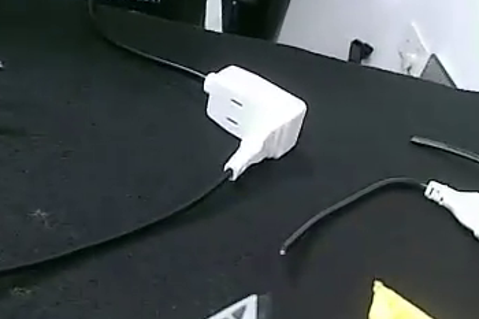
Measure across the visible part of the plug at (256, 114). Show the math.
Actual span ≈ 4.3 cm
Edge pixels: (222, 126), (302, 100)
Span in pixels = √((302 − 222)² + (126 − 100)²) = 84 px
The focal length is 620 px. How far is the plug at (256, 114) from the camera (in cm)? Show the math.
Depth = focal length × actual span ÷ span in pixels = 620 × 4.3 ÷ 84 = 31.7 cm
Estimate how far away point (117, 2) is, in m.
0.47
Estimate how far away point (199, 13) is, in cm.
52.3
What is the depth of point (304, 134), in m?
0.34
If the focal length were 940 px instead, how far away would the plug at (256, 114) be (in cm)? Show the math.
Depth = focal length × actual span ÷ span in pixels = 940 × 4.3 ÷ 84 = 48.1 cm
